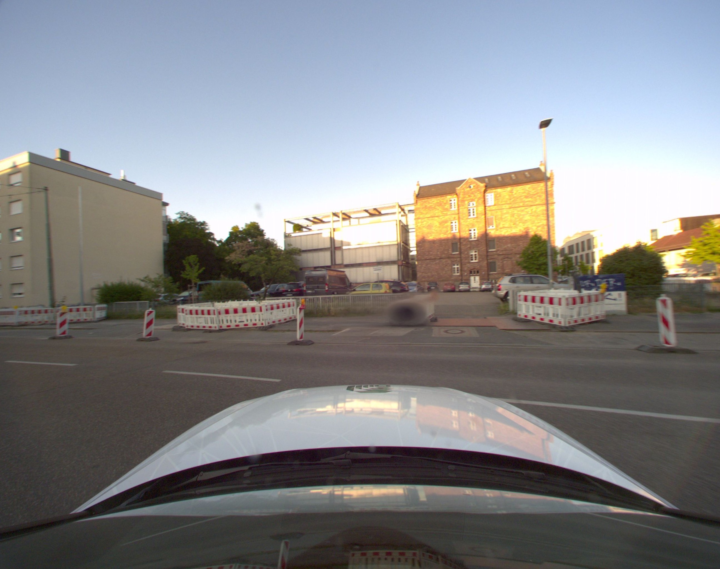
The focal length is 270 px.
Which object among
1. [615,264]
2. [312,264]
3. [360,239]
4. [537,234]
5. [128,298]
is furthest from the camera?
[312,264]

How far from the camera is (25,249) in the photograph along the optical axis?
26.7 m

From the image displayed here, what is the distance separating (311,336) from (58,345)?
10.2 m

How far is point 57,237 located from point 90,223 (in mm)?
3408

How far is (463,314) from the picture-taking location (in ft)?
42.8

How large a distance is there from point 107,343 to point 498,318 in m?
15.5

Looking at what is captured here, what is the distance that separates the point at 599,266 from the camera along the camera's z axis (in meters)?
13.3

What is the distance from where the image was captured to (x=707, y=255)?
108ft

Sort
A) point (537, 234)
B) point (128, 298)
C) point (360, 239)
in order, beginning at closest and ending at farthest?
1. point (128, 298)
2. point (537, 234)
3. point (360, 239)

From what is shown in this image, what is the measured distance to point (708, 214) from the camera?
62230 mm

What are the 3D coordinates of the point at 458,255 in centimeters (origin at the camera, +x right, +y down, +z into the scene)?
(1651, -473, 4770)

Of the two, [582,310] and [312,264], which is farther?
[312,264]

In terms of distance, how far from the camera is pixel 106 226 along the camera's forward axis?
1263 inches

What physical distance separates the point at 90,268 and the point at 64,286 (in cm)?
290

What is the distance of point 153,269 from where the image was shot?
121 feet

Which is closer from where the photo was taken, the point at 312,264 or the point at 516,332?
the point at 516,332

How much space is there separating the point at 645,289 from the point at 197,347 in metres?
18.7

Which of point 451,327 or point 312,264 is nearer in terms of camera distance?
point 451,327

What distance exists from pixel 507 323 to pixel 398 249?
42.3m

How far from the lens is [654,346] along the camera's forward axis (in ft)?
20.2

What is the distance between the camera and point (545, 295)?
9.26 m

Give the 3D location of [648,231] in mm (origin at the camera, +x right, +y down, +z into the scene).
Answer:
(63536, -11380, 60441)

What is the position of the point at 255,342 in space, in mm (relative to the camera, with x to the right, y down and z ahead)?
(-3835, 2067, 9471)
